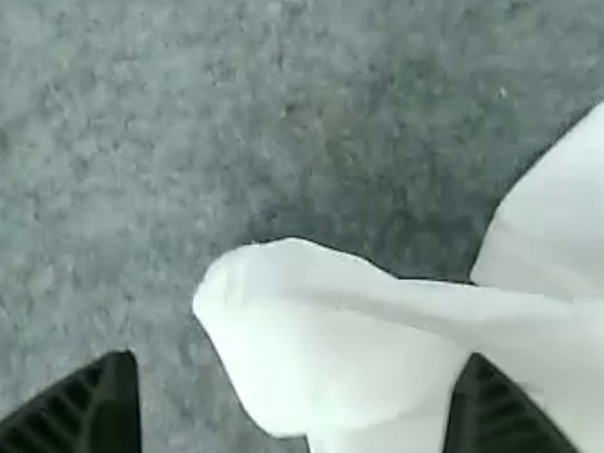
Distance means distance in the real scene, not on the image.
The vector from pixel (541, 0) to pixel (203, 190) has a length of 12.6 cm.
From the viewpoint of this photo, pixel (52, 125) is 26.6 cm away.
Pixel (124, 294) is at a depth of 25.6 cm.
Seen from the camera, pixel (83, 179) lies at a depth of 26.3 cm.
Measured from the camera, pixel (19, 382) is 24.8 cm away.
